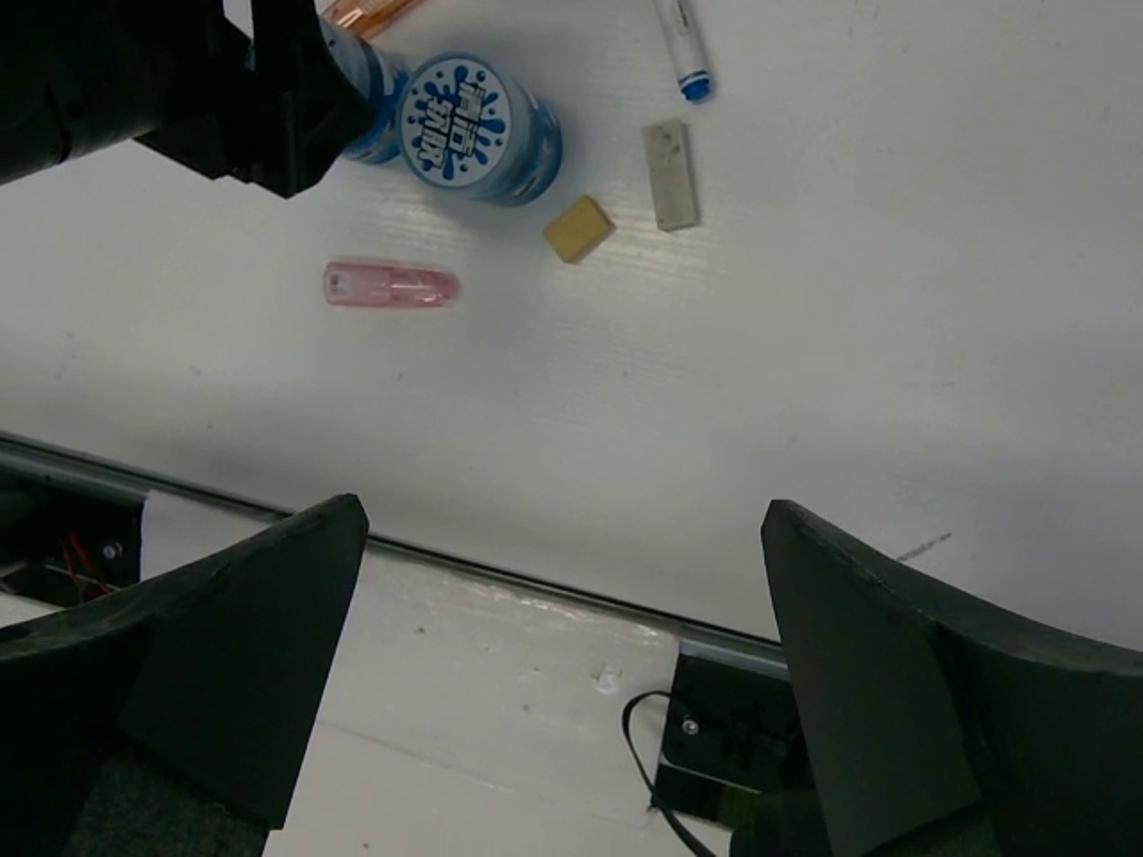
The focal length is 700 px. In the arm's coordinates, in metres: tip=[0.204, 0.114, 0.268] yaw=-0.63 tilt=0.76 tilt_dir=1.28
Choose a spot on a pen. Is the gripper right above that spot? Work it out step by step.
Pen: pixel (681, 31)
Spot straight below the gripper: (718, 389)
Gap right in the image: about -0.022 m
Gap up in the image: about 0.181 m
Image right, in the arm's axes = (cos(yaw), sin(yaw)) = (cos(-0.63), sin(-0.63)) = (0.808, -0.589)
Image up, in the arm's axes = (-sin(yaw), cos(yaw)) = (0.589, 0.808)
Move = gap right * image right + gap up * image up = -0.022 * (0.808, -0.589) + 0.181 * (0.589, 0.808) = (0.089, 0.159) m
Target = tip + move = (0.204, 0.114) + (0.089, 0.159) = (0.293, 0.273) m
Distance to move = sqrt(0.089^2 + 0.159^2) = 0.182 m
Lined up (within 0.02 m)? 0.182 >= 0.02, so no
